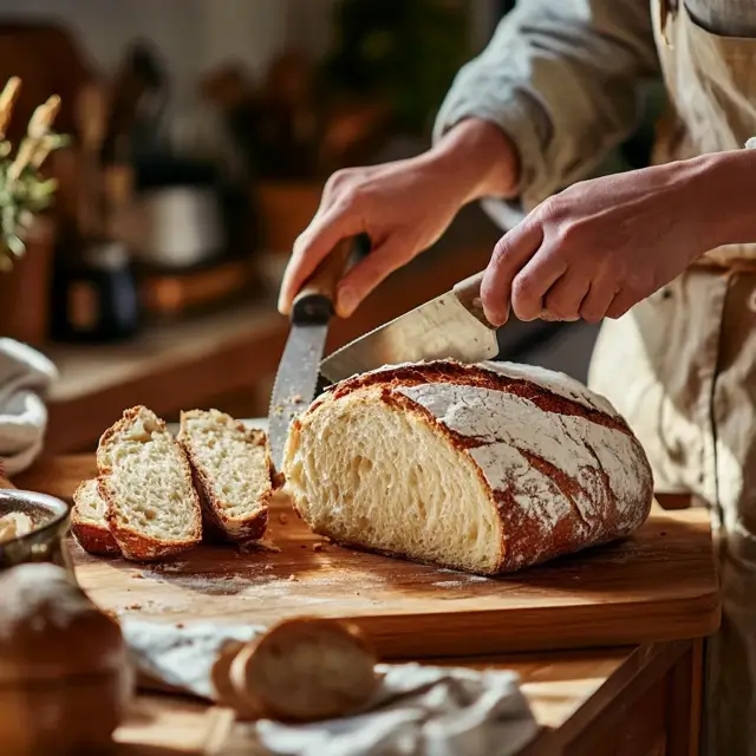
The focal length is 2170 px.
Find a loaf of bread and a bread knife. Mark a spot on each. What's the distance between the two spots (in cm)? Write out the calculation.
Loaf of bread: pixel (468, 464), depth: about 146.2 cm
Bread knife: pixel (304, 349), depth: about 165.5 cm
Difference in the image plane: about 14.2 cm
Depth difference = 165.5 - 146.2 = 19.3 cm
Distance = sqrt(difference in the image plane^2 + depth difference^2) = sqrt(14.2^2 + 19.3^2) = 24.0 cm
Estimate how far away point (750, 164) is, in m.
1.452
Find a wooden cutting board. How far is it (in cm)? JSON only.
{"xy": [422, 594], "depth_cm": 143.2}
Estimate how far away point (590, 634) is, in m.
1.401
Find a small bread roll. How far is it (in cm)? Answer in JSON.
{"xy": [304, 671], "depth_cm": 123.0}
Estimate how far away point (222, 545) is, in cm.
153.1
